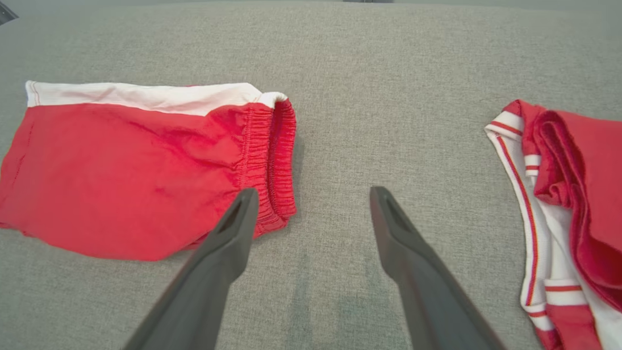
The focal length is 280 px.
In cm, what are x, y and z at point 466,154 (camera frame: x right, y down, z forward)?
(13.1, -1.7, 23.9)

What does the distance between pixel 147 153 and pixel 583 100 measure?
40.0 centimetres

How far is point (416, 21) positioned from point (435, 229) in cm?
23.5

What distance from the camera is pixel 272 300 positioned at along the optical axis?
212mm

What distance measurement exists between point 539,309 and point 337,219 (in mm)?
151

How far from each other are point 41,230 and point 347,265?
0.801 ft

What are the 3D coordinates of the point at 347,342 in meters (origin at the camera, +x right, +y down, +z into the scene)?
(0.026, 0.119, 0.200)

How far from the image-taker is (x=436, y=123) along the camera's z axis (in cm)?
25.1

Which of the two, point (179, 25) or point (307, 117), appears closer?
point (307, 117)

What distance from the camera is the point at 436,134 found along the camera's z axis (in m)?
0.25

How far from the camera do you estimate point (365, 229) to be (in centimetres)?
22.2

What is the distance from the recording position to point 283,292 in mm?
212

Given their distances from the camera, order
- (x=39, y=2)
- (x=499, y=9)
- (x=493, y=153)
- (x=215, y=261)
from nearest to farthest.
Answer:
1. (x=215, y=261)
2. (x=493, y=153)
3. (x=499, y=9)
4. (x=39, y=2)

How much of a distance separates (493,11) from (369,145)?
0.24 meters

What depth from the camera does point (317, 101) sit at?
10.60 inches

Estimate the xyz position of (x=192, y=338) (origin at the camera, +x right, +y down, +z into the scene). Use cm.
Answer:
(-2.5, 3.5, 5.9)

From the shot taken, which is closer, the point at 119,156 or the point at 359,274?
the point at 359,274

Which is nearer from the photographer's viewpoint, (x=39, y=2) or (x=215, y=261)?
(x=215, y=261)

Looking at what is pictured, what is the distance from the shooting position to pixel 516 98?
0.848 ft

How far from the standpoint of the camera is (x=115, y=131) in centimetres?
25.6

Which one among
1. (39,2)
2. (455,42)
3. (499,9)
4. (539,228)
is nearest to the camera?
(539,228)

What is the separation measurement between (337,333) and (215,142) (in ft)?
0.55

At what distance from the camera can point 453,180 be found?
0.758 feet
